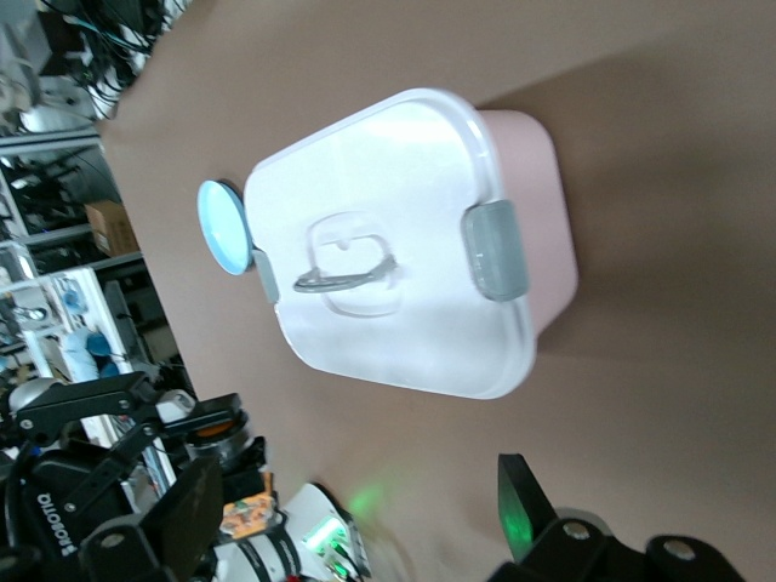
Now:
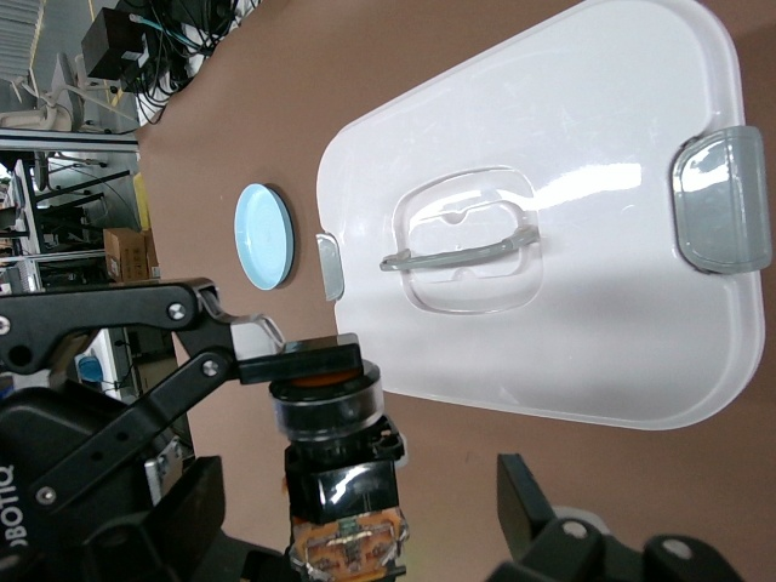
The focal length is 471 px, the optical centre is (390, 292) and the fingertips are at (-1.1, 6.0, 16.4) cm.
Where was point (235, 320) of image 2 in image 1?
[158, 401]
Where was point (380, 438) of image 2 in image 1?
[255, 453]
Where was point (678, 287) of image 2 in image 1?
[476, 308]
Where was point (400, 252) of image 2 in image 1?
[311, 270]
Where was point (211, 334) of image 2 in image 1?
[146, 411]
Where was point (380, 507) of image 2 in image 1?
[255, 493]
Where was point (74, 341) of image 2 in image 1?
[69, 424]
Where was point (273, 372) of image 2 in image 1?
[185, 428]
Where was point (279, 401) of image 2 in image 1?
[190, 446]
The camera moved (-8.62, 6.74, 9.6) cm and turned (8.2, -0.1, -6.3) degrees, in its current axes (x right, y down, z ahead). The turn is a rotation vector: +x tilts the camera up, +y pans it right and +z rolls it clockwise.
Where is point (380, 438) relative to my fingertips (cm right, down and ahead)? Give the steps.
Match in image 1: (255, 453)
Lens distortion: small
Without the rotation = (255, 453) rotated by (-8.2, 0.1, 6.3) degrees = (226, 515)
Disparity in x = 226 − 380 = -154 px
Pixels from centre = 226 − 390 = -164 px
Depth = (focal length × move right − pixels from centre × move ahead) ÷ disparity = (471 × (-8.62) − (-164) × 9.6) ÷ (-154) = (-4060.02 − (-1574.4)) ÷ (-154) = -2485.62 ÷ (-154) = 16.1 cm
Right of the camera = (x − centre x) × depth ÷ focal length = (380 − 390) × 16.1 ÷ 471 = -0.3 cm
Down from the camera = (y − centre y) × depth ÷ focal length = (438 − 292) × 16.1 ÷ 471 = 5.0 cm
Offset = (right, down, depth) − fingertips = (-0.3, 5.0, 16.1) − (-1.1, 6.0, 16.4) = (0.8, -1.0, -0.3) cm
Between the fingers? yes
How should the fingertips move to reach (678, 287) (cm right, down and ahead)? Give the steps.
Match in image 1: (476, 308)
Lens distortion: small
Without the rotation = (476, 308) rotated by (-8.2, 0.1, 6.3) degrees = (472, 386)
Disparity in x = 472 − 678 = -206 px
Pixels from centre = 472 − 390 = 82 px
Depth = (focal length × move right − pixels from centre × move ahead) ÷ disparity = (471 × (-8.62) − 82 × 9.6) ÷ (-206) = (-4060.02 − 787.2) ÷ (-206) = -4847.22 ÷ (-206) = 23.5 cm
Right of the camera = (x − centre x) × depth ÷ focal length = (678 − 390) × 23.5 ÷ 471 = 14.4 cm
Down from the camera = (y − centre y) × depth ÷ focal length = (287 − 292) × 23.5 ÷ 471 = -0.2 cm
Offset = (right, down, depth) − fingertips = (14.4, -0.2, 23.5) − (-1.1, 6.0, 16.4) = (15.5, -6.2, 7.1) cm
Between the fingers? no
